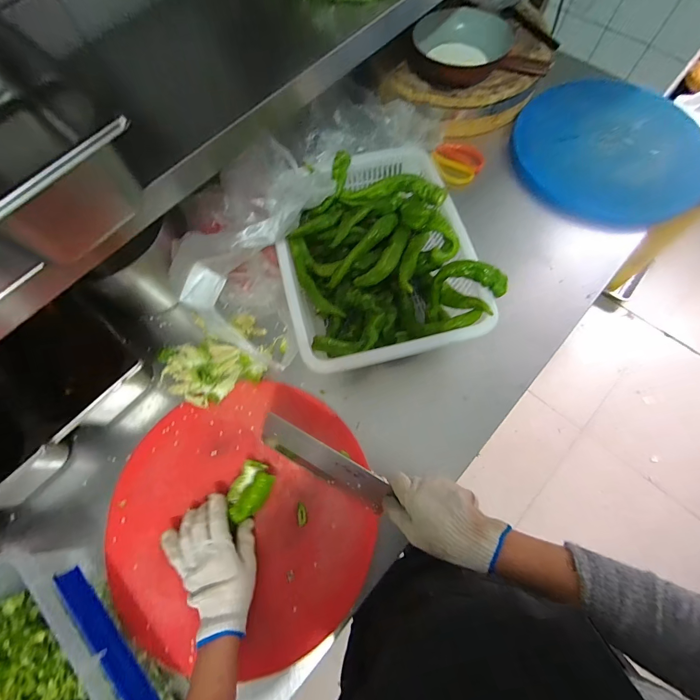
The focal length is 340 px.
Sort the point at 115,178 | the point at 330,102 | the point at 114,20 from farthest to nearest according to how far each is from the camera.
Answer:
the point at 330,102 → the point at 114,20 → the point at 115,178

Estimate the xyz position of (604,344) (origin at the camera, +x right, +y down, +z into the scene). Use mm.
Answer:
(981, -18, 1322)

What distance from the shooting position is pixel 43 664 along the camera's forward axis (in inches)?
16.01

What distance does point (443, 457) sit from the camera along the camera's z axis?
560 mm

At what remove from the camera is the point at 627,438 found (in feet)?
4.070

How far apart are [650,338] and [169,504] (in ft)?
5.533

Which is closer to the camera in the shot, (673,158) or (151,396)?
(151,396)

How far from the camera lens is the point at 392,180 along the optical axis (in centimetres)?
58.9

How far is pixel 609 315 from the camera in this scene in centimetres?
136.4

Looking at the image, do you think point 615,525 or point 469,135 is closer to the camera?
point 469,135

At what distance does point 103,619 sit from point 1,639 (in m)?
0.139

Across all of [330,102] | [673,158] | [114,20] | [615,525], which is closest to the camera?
[114,20]

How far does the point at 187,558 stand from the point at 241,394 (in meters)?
0.242

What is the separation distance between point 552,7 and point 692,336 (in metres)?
1.510

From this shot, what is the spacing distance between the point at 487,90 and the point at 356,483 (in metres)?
0.798

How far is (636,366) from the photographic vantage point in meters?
1.307

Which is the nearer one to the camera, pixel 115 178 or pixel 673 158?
pixel 115 178

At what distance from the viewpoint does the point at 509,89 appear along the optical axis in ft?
2.305

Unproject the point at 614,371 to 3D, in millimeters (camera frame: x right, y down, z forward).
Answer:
(1010, 87, 1305)

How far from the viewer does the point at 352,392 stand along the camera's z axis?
583 millimetres

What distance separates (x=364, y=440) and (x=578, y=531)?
1.035 meters

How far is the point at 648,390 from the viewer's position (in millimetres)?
1284

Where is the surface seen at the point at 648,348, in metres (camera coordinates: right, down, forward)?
(1.150, -0.001, 1.320)
